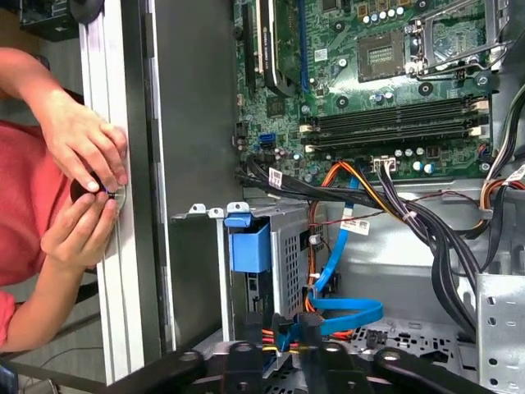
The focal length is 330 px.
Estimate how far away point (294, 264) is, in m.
0.258
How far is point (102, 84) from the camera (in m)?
0.506
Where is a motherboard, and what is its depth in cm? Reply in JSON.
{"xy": [372, 82], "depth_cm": 31.2}
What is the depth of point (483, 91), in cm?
27.3
